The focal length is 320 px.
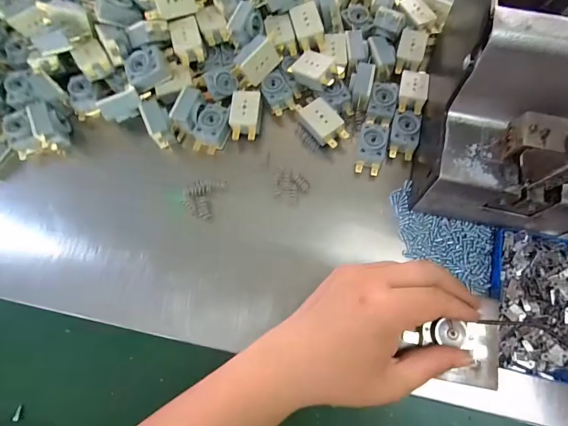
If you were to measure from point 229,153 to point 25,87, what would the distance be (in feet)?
0.69

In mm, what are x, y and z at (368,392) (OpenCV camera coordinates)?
(55, 115, 203)

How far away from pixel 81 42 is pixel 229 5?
15.1 cm

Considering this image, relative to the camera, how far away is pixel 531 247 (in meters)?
0.25

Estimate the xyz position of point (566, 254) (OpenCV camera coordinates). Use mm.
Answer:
(237, 35, 247)

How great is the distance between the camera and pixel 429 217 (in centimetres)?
28.0

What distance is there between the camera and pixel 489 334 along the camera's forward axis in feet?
0.74

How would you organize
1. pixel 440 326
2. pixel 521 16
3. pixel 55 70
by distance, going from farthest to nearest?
pixel 55 70 → pixel 440 326 → pixel 521 16

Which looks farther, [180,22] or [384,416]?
[180,22]

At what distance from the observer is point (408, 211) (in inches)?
11.17

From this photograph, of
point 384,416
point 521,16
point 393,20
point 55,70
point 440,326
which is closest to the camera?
point 521,16

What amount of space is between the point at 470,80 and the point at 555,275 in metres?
0.18

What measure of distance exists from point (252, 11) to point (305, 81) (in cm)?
8.6

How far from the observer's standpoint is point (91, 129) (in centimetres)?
36.5

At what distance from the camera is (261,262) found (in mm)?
462

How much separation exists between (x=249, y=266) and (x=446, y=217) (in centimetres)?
27.6

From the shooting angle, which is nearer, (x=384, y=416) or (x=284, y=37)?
(x=384, y=416)

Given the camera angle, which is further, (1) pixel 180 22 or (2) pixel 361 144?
(1) pixel 180 22

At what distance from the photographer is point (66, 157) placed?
0.35 m

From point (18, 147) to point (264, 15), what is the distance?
0.27 metres

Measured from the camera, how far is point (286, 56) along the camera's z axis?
0.33m

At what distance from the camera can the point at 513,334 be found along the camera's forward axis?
0.787 feet

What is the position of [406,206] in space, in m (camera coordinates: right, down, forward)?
(0.113, -0.006, 0.286)
